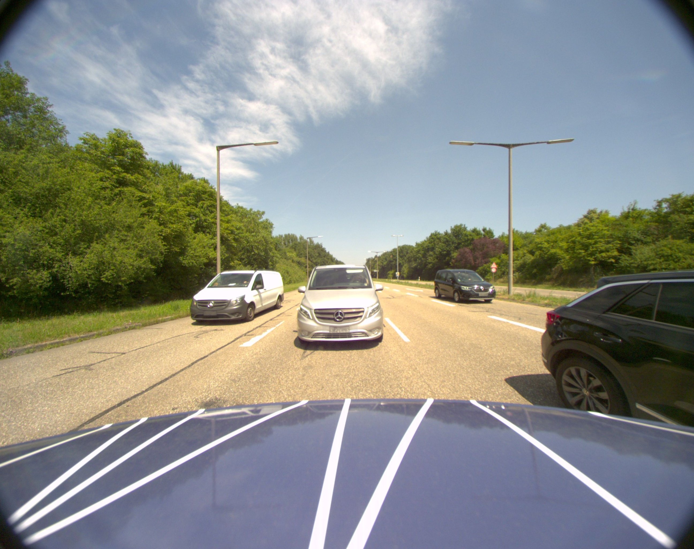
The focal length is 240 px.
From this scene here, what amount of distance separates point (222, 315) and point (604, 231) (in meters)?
32.6

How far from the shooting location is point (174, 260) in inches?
579

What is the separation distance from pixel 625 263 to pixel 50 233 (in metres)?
38.7

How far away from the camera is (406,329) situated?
7351mm

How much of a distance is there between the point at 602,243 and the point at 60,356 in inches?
1377

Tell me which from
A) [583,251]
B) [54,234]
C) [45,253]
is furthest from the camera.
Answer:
[583,251]

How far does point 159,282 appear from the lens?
15394mm

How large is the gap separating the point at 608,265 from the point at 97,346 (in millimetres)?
36563

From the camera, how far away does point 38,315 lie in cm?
1010

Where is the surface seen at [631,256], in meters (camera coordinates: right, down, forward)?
(26.32, -1.91, 22.68)

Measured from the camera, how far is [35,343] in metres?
5.70

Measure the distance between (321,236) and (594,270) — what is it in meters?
37.0

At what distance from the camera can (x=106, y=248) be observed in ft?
29.6

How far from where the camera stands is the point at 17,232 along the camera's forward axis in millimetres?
7812

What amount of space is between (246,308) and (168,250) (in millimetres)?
9583

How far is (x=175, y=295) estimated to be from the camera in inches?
675

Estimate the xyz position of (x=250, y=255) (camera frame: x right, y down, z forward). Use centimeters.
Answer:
(-1187, -268, 2960)

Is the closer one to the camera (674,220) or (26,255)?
(26,255)

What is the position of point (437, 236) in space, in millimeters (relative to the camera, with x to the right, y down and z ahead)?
(23776, -10782, 65209)

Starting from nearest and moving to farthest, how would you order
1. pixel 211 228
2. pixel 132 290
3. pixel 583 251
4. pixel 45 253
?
pixel 45 253 < pixel 132 290 < pixel 211 228 < pixel 583 251

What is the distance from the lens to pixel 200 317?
7631 millimetres

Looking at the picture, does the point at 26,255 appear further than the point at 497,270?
No

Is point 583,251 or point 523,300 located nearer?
point 523,300
